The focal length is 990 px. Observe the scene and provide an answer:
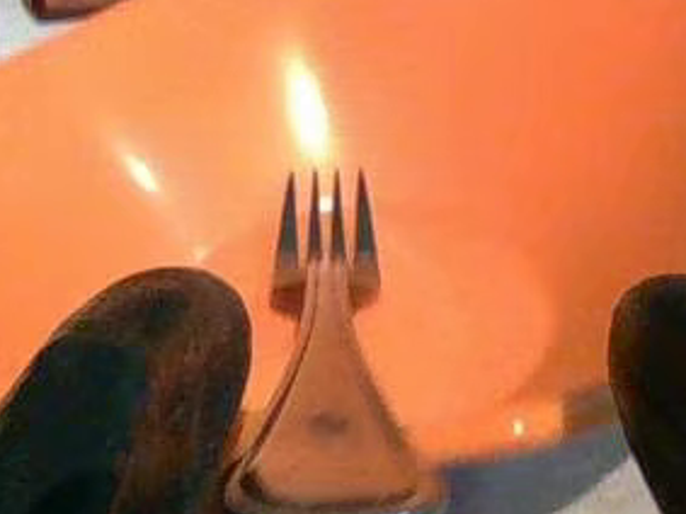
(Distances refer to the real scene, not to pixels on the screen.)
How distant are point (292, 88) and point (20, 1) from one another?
25.3 cm

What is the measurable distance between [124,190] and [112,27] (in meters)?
0.05

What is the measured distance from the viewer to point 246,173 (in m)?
0.25

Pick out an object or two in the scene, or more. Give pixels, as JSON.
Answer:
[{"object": "silver fork", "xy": [321, 379]}]

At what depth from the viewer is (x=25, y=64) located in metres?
0.23

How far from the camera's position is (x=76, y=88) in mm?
234

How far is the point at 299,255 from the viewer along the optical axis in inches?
9.13

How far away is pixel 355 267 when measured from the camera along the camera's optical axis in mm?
229

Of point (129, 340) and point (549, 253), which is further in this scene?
point (549, 253)

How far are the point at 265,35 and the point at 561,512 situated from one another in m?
0.14

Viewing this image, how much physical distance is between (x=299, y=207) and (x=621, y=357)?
0.486 ft

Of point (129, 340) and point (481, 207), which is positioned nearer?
point (129, 340)

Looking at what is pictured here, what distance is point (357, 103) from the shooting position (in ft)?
0.83

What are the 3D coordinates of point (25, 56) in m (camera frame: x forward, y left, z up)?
(0.233, 0.076, 0.048)

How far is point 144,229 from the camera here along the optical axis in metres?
0.23

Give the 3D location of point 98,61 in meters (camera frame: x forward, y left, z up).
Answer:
(0.240, 0.060, 0.048)

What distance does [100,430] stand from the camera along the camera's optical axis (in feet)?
0.23
